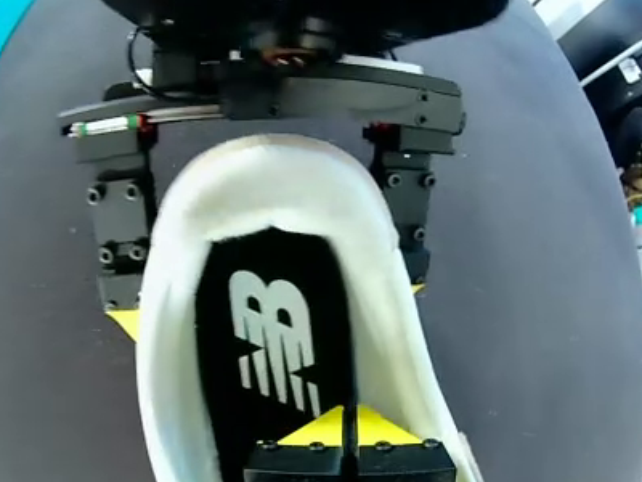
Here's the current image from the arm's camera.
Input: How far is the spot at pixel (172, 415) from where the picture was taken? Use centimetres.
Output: 8.2
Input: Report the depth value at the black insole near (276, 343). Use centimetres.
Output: 12.2
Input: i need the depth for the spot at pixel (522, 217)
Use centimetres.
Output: 21.8
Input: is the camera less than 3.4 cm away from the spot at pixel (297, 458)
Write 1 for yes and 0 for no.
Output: 0
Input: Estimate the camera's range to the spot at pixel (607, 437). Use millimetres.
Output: 189
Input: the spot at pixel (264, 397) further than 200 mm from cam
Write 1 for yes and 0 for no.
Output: 0
